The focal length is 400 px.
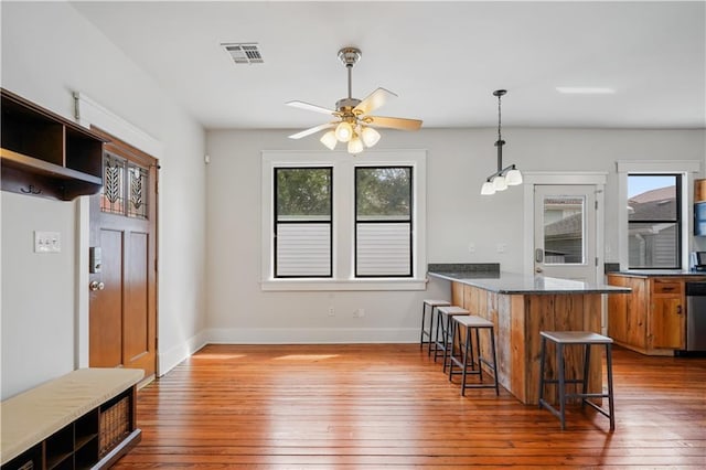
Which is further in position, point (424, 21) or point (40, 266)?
point (424, 21)

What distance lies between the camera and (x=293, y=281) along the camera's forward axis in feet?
16.6

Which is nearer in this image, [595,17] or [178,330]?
[595,17]

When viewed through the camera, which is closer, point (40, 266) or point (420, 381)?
point (40, 266)

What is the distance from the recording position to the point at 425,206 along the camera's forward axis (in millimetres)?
5098

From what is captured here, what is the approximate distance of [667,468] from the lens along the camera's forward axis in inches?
87.8

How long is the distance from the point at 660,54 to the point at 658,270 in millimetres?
2958

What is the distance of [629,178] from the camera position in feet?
17.1

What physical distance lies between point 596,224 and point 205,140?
5.07 m

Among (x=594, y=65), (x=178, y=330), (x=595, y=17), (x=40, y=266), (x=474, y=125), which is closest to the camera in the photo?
(x=40, y=266)

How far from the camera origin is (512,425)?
8.93ft

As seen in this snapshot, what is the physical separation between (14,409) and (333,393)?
2067 mm

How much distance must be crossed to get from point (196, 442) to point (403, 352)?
8.56 ft

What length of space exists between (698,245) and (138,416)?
20.9 feet

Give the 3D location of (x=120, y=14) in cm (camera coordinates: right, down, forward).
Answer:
(-152, -144, 263)

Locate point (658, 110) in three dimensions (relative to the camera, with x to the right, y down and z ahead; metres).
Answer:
(3.38, -1.38, 4.46)

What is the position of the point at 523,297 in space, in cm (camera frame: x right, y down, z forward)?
(129, 47, 304)

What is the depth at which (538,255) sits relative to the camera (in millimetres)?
5133

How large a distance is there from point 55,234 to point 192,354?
254cm

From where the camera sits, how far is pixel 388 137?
5117 mm

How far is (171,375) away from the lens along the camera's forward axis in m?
3.81

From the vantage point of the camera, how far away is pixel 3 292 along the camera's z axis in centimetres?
203

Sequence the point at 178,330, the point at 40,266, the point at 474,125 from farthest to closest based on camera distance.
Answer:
the point at 474,125 → the point at 178,330 → the point at 40,266
